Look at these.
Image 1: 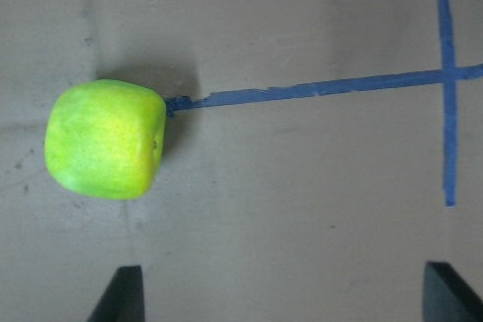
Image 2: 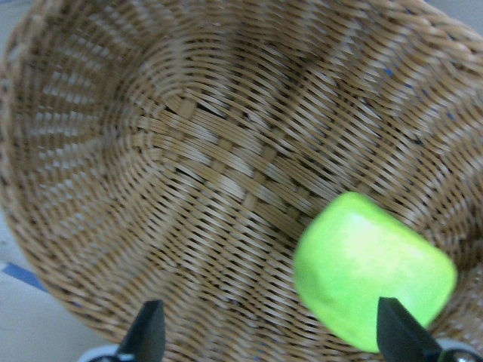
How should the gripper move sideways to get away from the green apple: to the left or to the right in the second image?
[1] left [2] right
1
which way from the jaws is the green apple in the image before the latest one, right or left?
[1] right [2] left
2
